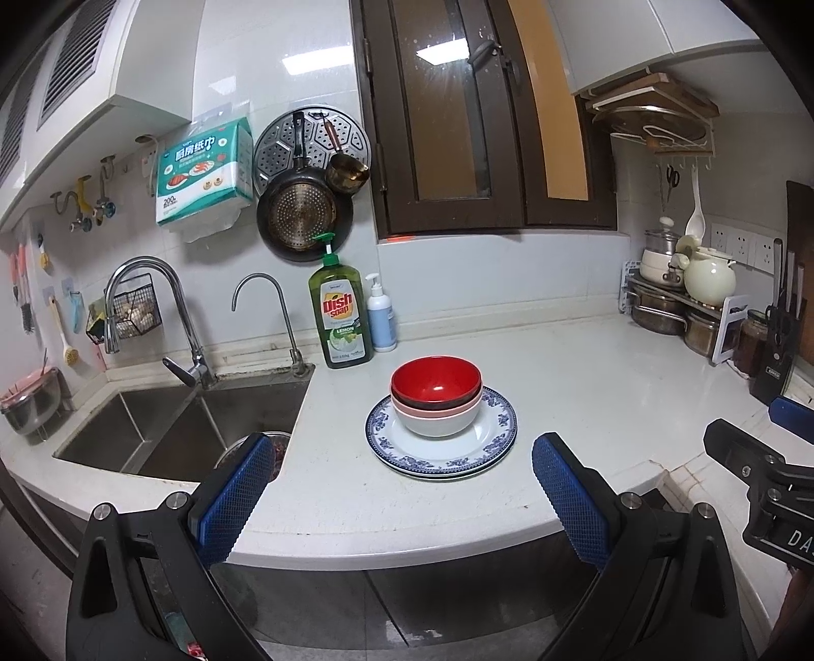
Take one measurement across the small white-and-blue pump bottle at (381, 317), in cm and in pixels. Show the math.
True size ≈ 18.2 cm
Opposite edges: (375, 273), (386, 351)
Size in pixels = sqrt((386 - 375)^2 + (351 - 273)^2) = 79 px
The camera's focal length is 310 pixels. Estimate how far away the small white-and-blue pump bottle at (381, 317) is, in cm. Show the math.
Depth = focal length * true size / size in pixels = 310 * 18.2 / 79 = 71.4 cm
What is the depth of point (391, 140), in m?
0.653
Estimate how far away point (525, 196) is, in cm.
73.6
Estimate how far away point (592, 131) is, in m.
0.658
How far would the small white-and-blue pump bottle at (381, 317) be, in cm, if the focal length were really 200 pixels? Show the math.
Depth = focal length * true size / size in pixels = 200 * 18.2 / 79 = 46.1 cm
